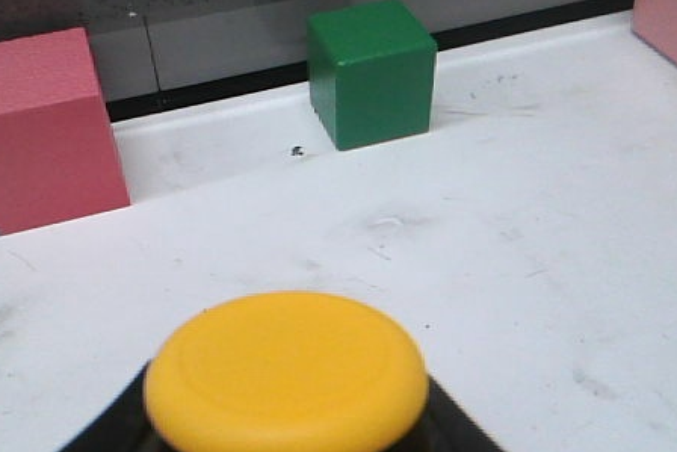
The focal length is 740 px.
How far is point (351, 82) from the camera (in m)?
0.338
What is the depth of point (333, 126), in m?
0.359
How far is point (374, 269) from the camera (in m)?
0.304
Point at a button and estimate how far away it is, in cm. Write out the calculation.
Location: (280, 389)
Edge pixels: (145, 390), (426, 390)
Size in the image = 426 - 145 = 281 px
Actual size ~ 3.7 cm
Depth = focal length * actual size / size in the image = 740 * 3.7 / 281 = 9.7 cm
